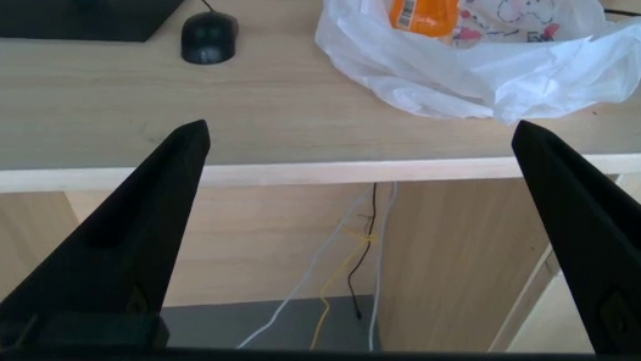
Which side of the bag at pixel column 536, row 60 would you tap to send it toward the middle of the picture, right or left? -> right
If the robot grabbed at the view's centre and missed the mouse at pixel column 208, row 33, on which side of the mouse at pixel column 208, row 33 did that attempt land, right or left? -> right
